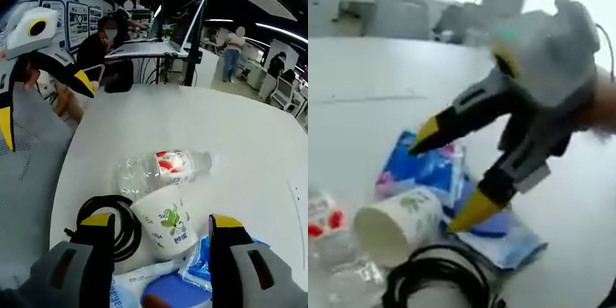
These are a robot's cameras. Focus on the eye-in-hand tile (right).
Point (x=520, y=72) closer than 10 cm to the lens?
No

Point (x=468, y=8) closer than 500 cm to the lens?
Yes

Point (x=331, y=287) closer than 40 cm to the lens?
Yes

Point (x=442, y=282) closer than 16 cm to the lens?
No

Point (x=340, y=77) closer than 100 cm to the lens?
Yes

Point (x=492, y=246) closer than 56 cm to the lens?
Yes

